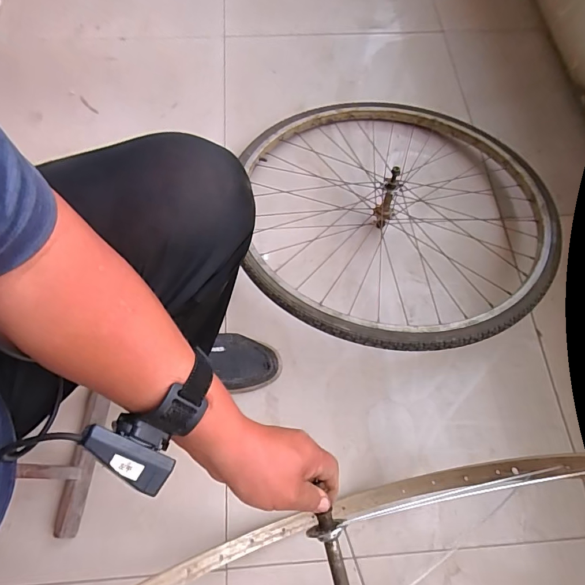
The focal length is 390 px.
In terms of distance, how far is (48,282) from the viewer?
246 mm

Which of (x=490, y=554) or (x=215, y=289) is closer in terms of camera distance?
(x=215, y=289)

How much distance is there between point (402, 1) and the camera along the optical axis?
3.222ft

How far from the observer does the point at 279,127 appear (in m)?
0.850

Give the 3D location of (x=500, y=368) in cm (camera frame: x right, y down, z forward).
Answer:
(37.1, 13.5, 70.0)

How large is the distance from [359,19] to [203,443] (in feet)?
3.604

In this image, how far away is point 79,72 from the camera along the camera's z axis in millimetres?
998

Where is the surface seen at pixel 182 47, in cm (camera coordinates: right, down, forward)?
(-29.4, -65.4, 104.5)

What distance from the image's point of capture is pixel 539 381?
0.708m

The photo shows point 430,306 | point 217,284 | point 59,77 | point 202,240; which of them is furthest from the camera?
point 59,77

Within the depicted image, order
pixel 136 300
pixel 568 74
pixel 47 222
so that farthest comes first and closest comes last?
pixel 568 74, pixel 136 300, pixel 47 222

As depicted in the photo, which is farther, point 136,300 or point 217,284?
point 217,284

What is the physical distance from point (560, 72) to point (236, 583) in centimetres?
117.3

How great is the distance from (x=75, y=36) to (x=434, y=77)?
3.105 feet

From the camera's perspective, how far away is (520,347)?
0.710 metres

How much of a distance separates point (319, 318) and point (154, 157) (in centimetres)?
35.8

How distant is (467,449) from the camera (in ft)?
2.193

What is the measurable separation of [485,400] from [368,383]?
20.4cm

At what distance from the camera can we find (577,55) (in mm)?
827

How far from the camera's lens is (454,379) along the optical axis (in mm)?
699

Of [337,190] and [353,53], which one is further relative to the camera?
[353,53]

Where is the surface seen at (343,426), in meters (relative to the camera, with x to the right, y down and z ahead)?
(0.090, 0.234, 0.689)

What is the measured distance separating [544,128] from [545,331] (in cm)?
47.6
